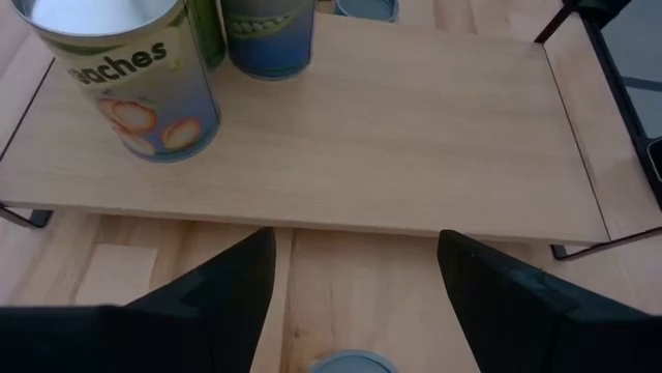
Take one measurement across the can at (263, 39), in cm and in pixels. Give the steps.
True size ≈ 6.0 cm
Edge pixels: (228, 39), (311, 39)
Apparent size = 311 - 228 = 83 px
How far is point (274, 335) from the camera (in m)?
0.214
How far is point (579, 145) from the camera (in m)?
0.274
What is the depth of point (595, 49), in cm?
41.1
